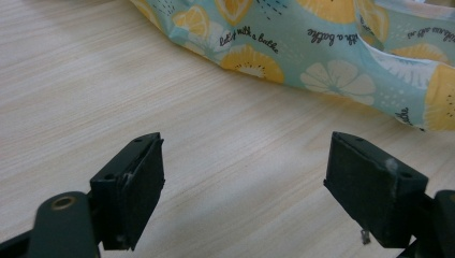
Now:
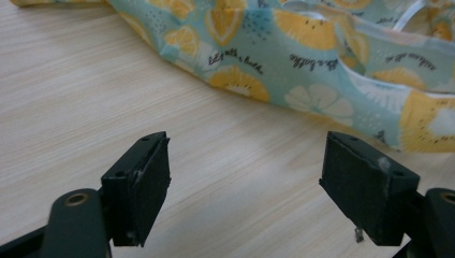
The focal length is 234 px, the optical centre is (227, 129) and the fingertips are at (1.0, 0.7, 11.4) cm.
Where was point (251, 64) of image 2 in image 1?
[266, 42]
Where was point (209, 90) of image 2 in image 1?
[221, 73]
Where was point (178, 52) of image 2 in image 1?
[188, 33]
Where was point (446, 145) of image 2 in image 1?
out of view
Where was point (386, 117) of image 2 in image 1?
[411, 93]
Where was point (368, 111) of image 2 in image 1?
[391, 87]
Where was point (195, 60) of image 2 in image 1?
[206, 42]
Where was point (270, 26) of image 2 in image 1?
out of view
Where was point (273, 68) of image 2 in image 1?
[289, 45]
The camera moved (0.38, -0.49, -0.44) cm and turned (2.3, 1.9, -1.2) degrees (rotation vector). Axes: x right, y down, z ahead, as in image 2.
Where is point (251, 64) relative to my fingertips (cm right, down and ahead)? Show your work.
In image 1: (266, 42)
Lens distortion: small
Without the rotation = (266, 42) rotated by (-2.3, -1.9, 1.2) degrees = (259, 54)
Parallax in y = 54 - 64 = -10 px
Pixels from centre = 54 - 129 = -75 px
Depth = (focal length · move down - pixels from centre · move ahead) / parallax = (234 · (-0.49) - (-75) · (-0.44)) / (-10) = (-114.66 - 33) / (-10) = -147.66 / (-10) = 14.8 cm
Right of the camera = (x - centre x) · depth / focal length = (251 - 227) · 14.8 / 234 = 1.5 cm
Down from the camera = (y - centre y) · depth / focal length = (64 - 129) · 14.8 / 234 = -4.1 cm
From the fingertips = (right, down, depth) - fingertips = (1.5, -4.1, 14.8) - (1.0, 0.7, 11.4) = (0.5, -4.8, 3.4) cm
If I closed now, would that point be between the fingertips? no
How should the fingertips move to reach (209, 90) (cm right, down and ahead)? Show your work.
In image 1: (221, 73)
Lens distortion: small
Without the rotation = (221, 73) rotated by (-2.3, -1.9, 1.2) degrees = (214, 83)
Parallax in y = 83 - 90 = -7 px, too small to triangulate
Depth ≈ 17.1 cm
Right of the camera = (x - centre x) · depth / focal length = (209 - 227) · 17.1 / 234 = -1.3 cm
Down from the camera = (y - centre y) · depth / focal length = (90 - 129) · 17.1 / 234 = -2.9 cm
From the fingertips = (right, down, depth) - fingertips = (-1.3, -2.9, 17.1) - (1.0, 0.7, 11.4) = (-2.3, -3.6, 5.7) cm
If I closed now, would that point be between the fingertips? no
